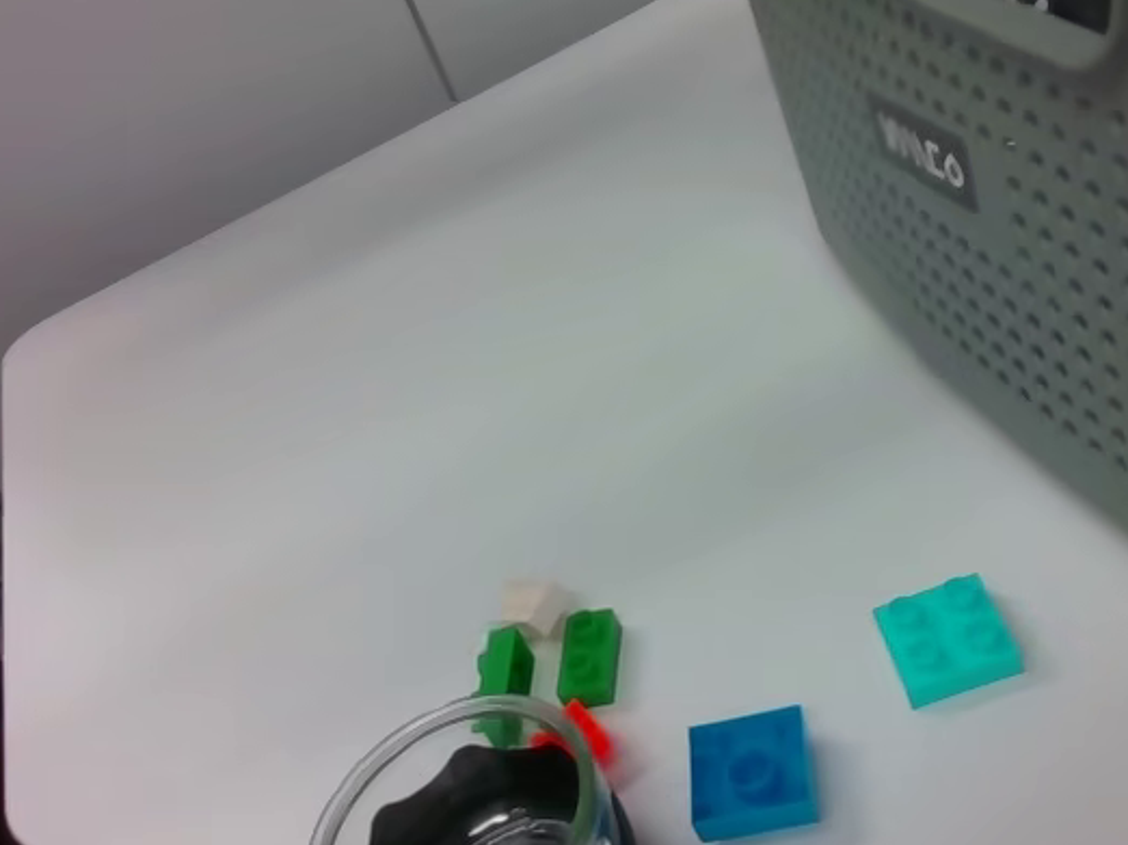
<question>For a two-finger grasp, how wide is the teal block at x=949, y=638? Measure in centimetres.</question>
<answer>3.2</answer>
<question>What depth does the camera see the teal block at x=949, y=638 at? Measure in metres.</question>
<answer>0.361</answer>
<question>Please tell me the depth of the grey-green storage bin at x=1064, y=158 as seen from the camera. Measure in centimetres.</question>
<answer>29.7</answer>
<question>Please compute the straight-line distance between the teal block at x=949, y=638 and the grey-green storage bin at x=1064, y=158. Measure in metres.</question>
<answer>0.133</answer>
